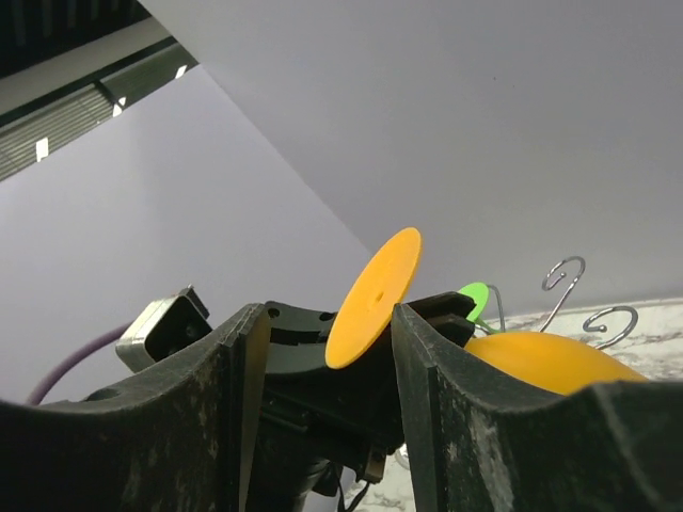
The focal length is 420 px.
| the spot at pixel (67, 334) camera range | 75.3 centimeters |
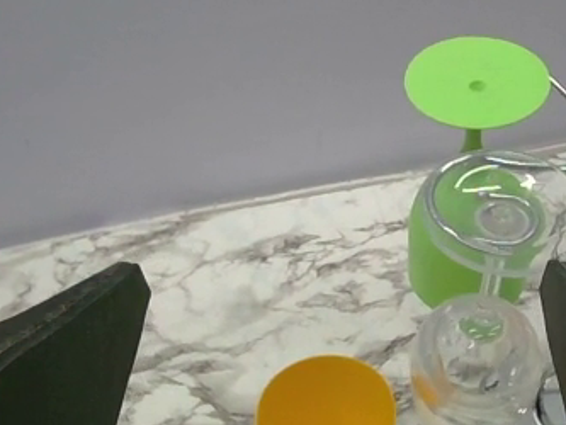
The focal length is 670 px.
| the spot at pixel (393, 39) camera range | 70.3 centimeters |
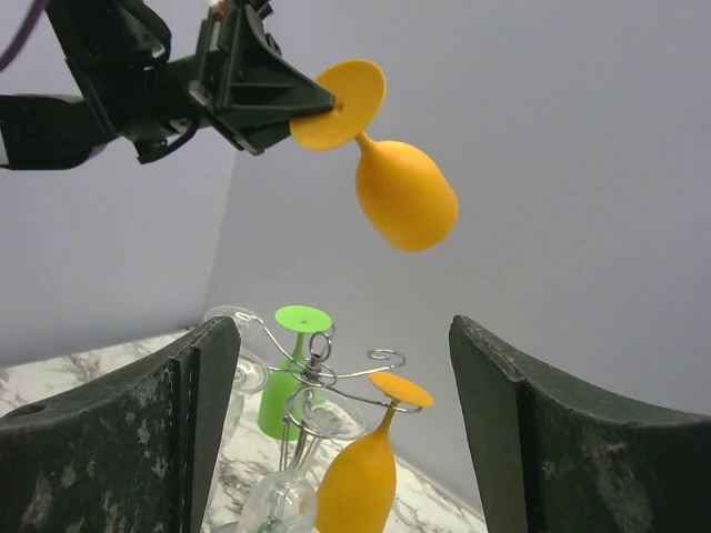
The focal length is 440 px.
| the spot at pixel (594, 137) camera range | 67.5 centimeters |
